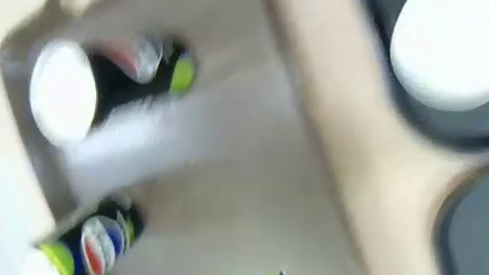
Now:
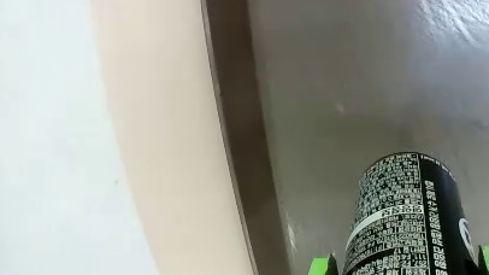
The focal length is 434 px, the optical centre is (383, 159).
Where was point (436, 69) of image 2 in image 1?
[148, 174]
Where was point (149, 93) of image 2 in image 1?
[34, 207]
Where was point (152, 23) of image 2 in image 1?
[23, 167]
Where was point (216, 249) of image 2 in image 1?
out of view
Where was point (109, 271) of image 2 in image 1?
out of view
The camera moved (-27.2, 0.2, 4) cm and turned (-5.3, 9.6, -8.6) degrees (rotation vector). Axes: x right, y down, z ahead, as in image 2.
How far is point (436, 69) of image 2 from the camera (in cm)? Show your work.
In image 1: (148, 174)
Lens distortion: too large to triangulate
Depth ≈ 24.4 cm
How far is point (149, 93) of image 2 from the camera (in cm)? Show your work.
In image 1: (34, 207)
Lens distortion: too large to triangulate
Depth ≈ 24.4 cm
